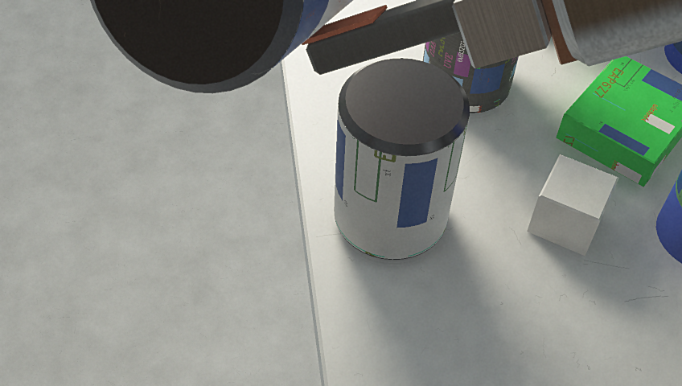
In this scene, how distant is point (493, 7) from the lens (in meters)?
0.270

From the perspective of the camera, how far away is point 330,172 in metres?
0.611

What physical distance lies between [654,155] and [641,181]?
2.2cm

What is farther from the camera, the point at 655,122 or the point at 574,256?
the point at 655,122

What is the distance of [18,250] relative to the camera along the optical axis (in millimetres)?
1387

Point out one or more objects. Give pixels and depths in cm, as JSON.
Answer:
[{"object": "can", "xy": [397, 156], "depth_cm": 48.5}]

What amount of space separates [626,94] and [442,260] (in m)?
0.183

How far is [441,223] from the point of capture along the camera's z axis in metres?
0.558

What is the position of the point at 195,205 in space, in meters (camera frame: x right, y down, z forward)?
(-0.233, 0.020, 1.449)

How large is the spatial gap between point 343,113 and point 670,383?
0.245 meters

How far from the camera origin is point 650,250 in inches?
22.79

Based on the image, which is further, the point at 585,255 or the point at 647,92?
the point at 647,92

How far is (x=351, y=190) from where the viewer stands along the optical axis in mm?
529

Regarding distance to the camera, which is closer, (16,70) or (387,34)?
(387,34)

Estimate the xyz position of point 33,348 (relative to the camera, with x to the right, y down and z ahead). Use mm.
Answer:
(-439, 222, 1286)

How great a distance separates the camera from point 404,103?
0.501 m

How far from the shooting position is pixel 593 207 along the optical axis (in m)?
0.549

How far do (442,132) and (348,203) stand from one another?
0.271 feet
